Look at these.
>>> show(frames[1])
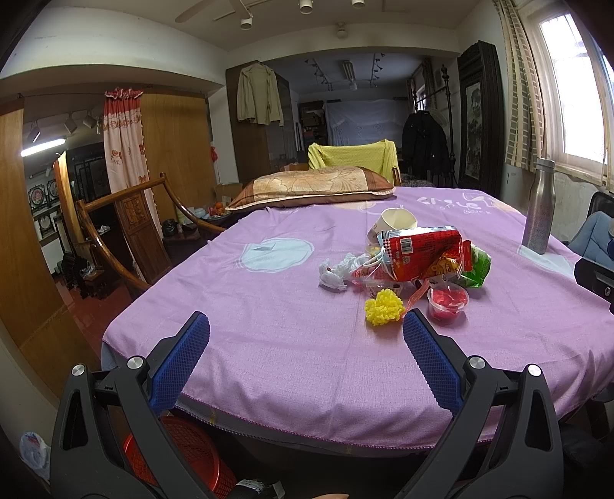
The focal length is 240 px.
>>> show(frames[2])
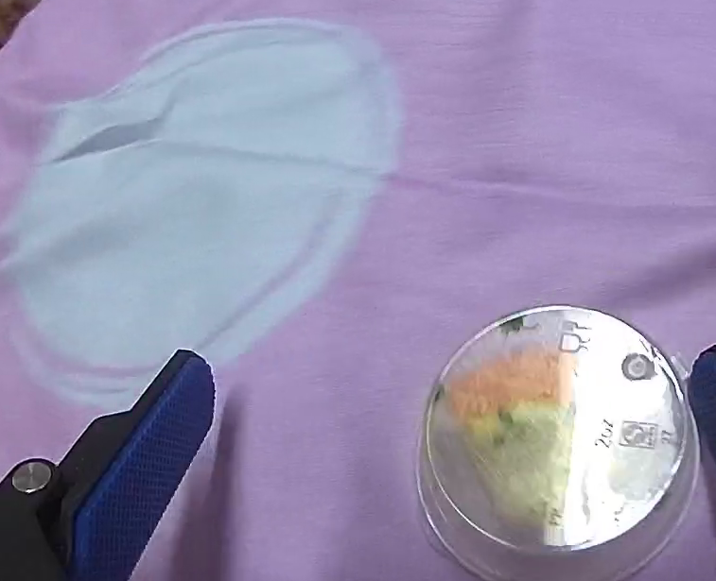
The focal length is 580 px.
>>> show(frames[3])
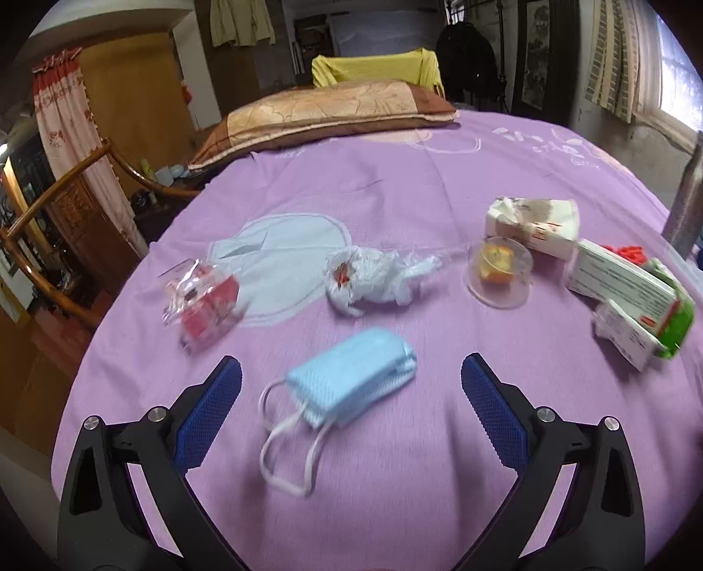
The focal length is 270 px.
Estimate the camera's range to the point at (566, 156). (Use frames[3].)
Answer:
381 millimetres
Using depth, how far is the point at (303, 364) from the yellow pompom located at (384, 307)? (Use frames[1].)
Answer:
116 millimetres
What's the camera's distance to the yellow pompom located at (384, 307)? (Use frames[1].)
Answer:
269 millimetres
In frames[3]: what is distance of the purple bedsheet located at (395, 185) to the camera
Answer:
317 millimetres
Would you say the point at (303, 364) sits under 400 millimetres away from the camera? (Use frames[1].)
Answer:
yes
